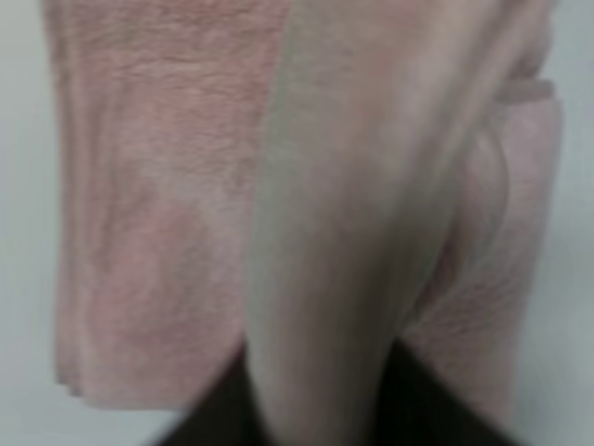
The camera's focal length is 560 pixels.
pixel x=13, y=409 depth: 23.7 cm
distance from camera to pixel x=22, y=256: 21.6 cm
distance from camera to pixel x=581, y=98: 24.4 cm
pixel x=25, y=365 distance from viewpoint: 23.0 cm
